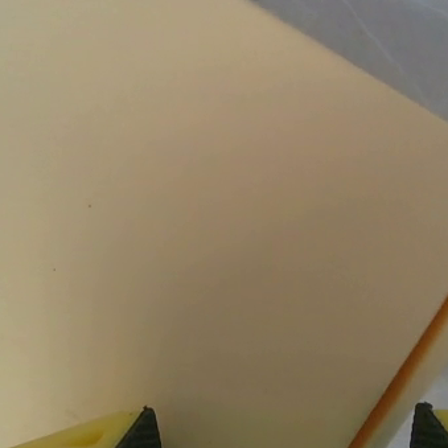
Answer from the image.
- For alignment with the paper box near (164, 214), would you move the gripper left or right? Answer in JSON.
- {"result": "left"}
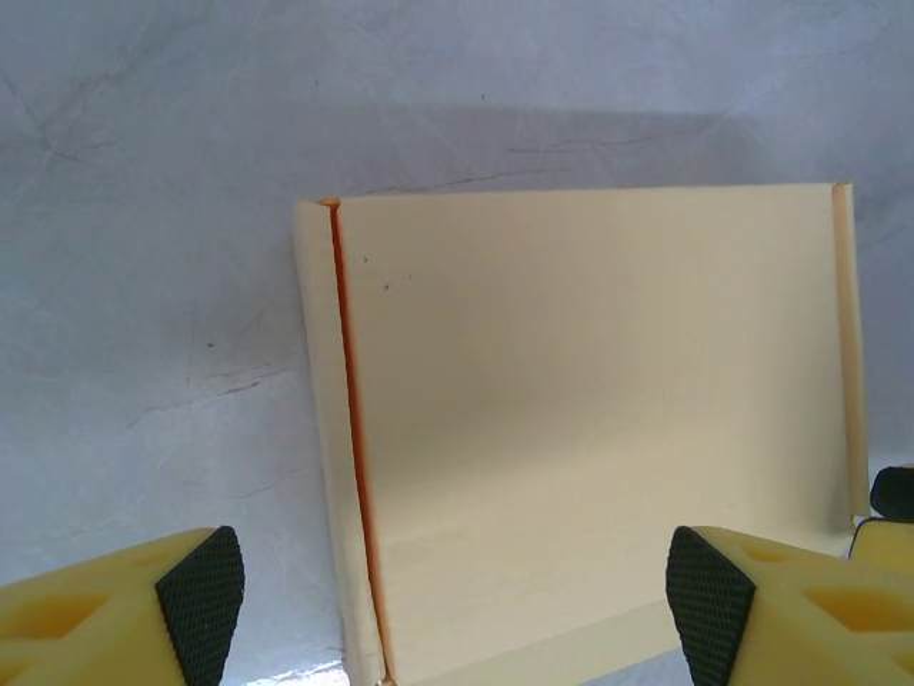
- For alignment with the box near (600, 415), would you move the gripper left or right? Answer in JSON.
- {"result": "right"}
